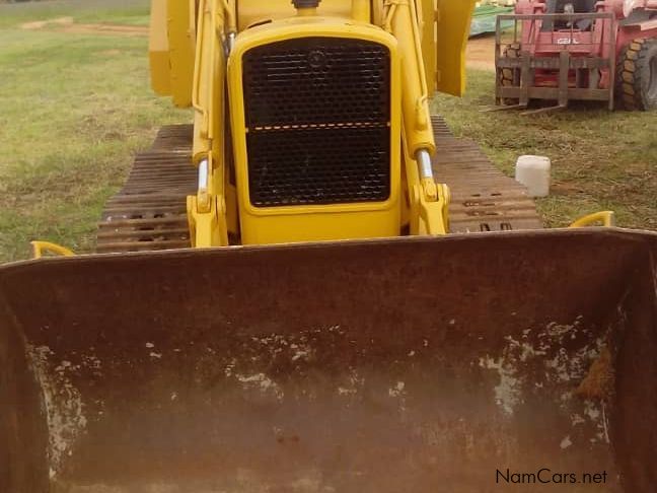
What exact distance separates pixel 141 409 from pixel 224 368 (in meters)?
0.31

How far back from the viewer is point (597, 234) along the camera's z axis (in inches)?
110

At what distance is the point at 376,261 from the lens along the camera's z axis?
2.85 meters

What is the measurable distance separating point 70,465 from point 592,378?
1749 millimetres

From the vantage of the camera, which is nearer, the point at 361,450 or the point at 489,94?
the point at 361,450

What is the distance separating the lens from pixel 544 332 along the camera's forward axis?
297cm

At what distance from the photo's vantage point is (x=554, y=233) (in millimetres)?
2783

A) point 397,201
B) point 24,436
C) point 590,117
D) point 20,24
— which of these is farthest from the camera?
point 20,24

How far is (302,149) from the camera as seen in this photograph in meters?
3.44

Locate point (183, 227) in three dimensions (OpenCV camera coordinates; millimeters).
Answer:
(-692, -89, 4191)

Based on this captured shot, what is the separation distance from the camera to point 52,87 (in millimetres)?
14406

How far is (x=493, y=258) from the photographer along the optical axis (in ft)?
9.36

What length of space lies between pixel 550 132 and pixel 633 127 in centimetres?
95

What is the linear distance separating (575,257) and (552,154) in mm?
6201

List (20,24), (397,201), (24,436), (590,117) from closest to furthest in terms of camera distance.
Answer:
(24,436) < (397,201) < (590,117) < (20,24)

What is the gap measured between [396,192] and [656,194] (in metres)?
4.50

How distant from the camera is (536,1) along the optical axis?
37.7 ft

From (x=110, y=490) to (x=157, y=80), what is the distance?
8.97 feet

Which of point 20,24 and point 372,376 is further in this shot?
point 20,24

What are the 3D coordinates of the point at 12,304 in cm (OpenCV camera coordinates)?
(-102, 19, 283)

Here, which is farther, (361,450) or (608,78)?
(608,78)

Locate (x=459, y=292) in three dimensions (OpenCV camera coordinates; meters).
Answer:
(0.44, 0.15, 2.93)

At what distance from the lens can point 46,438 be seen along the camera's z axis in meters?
2.88
